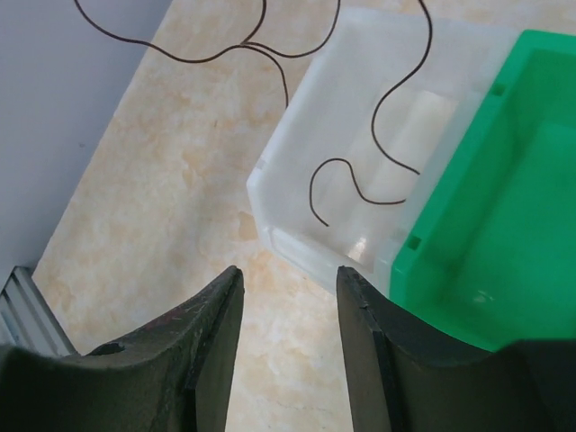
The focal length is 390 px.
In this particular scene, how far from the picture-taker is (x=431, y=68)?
0.260 m

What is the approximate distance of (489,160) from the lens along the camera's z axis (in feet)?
0.689

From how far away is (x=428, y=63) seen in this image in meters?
0.255

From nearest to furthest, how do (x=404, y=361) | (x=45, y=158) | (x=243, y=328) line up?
(x=404, y=361) → (x=243, y=328) → (x=45, y=158)

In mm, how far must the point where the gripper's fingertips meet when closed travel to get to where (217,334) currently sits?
57

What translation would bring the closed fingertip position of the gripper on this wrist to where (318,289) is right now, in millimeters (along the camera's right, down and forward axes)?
(23, 37, 162)

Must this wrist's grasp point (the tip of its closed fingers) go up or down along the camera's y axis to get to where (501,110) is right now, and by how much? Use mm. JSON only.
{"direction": "up", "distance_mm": 75}

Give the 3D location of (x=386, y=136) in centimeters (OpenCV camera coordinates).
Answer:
(7.9, -6.3, 30.8)

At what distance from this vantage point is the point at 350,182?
0.316m

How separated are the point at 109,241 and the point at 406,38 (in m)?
0.410

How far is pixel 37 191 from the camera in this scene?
58.0 cm

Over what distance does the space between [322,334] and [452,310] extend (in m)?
0.099

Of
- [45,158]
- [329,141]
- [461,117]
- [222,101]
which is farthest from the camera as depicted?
[45,158]

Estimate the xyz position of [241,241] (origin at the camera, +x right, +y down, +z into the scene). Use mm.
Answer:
(-43, 24, 368)

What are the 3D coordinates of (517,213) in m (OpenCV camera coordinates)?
(0.146, -0.001, 0.242)

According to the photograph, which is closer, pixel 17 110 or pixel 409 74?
pixel 409 74

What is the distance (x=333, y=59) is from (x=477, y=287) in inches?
7.06

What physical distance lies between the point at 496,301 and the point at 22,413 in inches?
10.12

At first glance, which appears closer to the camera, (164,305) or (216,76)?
(164,305)

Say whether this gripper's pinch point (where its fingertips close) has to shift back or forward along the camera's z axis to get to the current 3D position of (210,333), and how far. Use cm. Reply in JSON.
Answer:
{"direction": "back", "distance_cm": 5.8}

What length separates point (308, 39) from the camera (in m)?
0.386

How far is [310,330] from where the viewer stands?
30.6cm

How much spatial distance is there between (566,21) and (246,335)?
338mm

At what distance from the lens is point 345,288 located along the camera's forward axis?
11.9cm

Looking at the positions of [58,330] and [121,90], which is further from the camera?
[121,90]

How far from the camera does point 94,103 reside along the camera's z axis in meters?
0.582

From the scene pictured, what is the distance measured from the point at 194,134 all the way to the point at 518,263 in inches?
13.73
